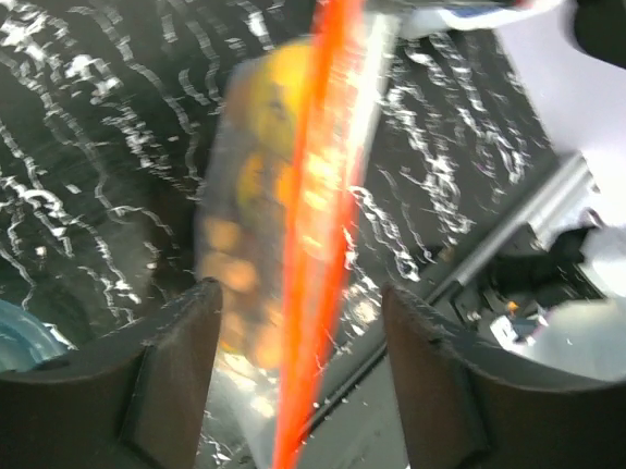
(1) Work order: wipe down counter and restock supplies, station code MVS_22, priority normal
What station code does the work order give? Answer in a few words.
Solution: MVS_22
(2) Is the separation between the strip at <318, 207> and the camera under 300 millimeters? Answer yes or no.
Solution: Yes.
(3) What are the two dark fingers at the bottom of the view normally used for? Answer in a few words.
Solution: Grasping and holding objects
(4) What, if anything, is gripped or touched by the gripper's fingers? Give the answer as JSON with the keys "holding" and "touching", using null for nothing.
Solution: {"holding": null, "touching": null}
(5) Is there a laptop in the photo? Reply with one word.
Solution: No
